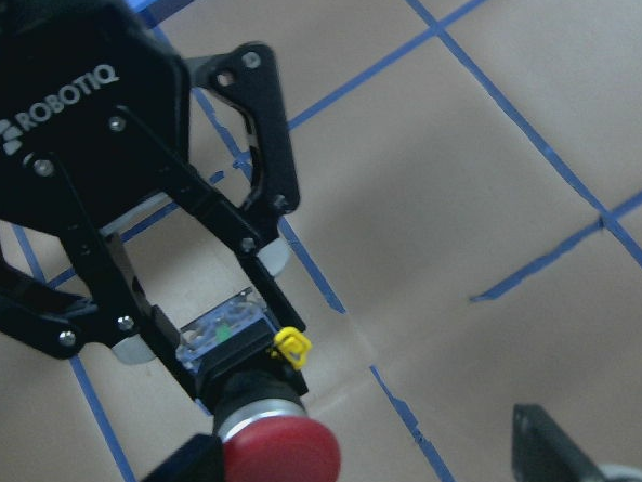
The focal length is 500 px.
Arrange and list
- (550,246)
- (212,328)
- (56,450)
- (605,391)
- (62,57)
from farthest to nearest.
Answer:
1. (56,450)
2. (550,246)
3. (605,391)
4. (212,328)
5. (62,57)

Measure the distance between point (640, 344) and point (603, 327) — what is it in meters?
0.030

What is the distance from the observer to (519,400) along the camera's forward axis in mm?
413

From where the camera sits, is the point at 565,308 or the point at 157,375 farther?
the point at 157,375

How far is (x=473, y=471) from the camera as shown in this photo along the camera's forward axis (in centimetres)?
40.6

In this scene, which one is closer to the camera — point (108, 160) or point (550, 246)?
point (108, 160)

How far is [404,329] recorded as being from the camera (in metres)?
0.441

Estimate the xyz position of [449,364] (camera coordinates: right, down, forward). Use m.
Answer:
(0.109, 0.105, 0.428)

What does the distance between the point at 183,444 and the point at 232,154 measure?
41.5cm

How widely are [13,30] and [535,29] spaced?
1.590ft

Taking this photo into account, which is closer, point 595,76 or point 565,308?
point 565,308

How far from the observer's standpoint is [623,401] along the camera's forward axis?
40.0 centimetres

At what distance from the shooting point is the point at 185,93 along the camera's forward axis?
0.167 m

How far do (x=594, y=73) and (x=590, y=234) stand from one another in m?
0.157

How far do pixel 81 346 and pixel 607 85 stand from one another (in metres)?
0.487

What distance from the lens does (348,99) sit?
505mm

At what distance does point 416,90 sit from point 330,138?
0.096 m

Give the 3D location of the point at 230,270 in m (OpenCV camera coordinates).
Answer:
(-0.087, 0.028, 0.481)

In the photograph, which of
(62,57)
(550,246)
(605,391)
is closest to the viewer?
(62,57)

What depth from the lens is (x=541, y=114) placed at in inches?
18.41

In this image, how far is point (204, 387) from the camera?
0.574 ft

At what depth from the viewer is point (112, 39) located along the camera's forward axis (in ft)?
0.483

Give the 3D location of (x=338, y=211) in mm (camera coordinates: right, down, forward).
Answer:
(16, -28, 478)
